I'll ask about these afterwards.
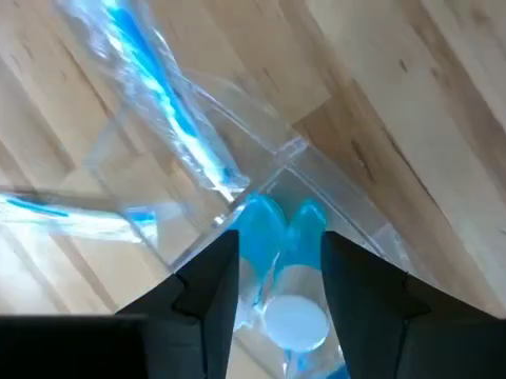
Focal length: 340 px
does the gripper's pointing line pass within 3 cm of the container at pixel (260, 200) Yes
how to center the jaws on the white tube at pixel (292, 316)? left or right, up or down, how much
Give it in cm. Right by 0.3 cm / down by 2.0 cm
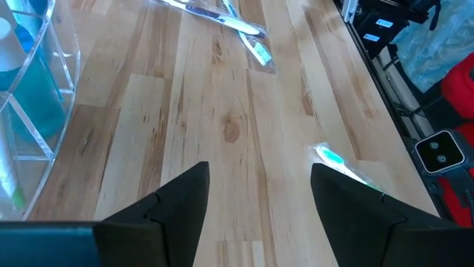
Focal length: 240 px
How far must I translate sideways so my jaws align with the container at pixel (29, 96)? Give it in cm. Left by 15.0 cm
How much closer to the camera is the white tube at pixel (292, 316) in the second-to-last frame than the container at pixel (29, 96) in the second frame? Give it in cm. 4.9 cm
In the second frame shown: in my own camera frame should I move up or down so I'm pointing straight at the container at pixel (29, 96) Up
